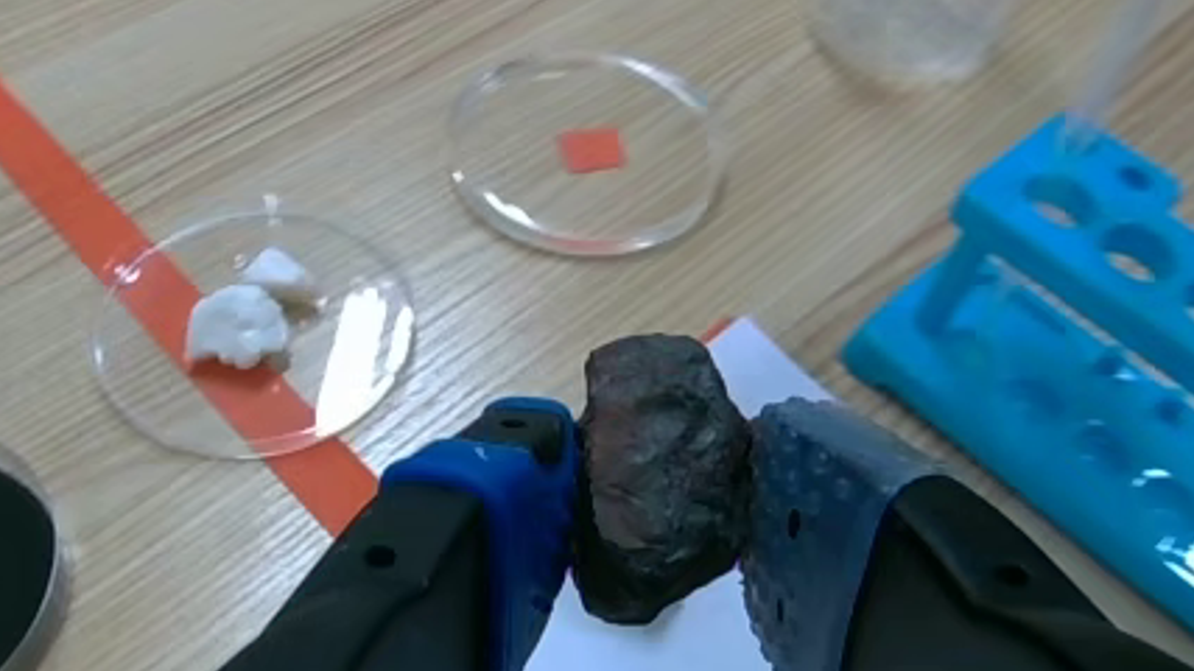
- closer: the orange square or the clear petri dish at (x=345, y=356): clear petri dish
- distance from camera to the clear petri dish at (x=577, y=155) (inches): 14.2
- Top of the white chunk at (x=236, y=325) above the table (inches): 0.6
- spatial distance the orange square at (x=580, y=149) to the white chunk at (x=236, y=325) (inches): 5.2
